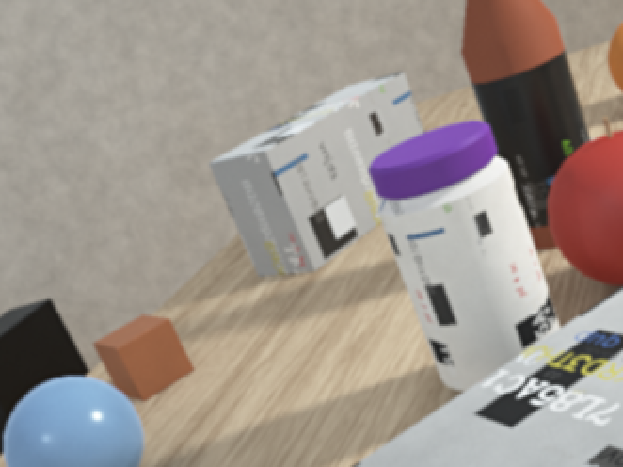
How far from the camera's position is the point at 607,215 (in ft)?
1.436

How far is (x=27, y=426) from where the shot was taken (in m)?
0.447

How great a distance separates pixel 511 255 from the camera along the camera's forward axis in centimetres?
40.3

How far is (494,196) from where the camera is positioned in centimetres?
39.8

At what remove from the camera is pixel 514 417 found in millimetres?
335

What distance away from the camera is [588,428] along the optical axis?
12.14 inches
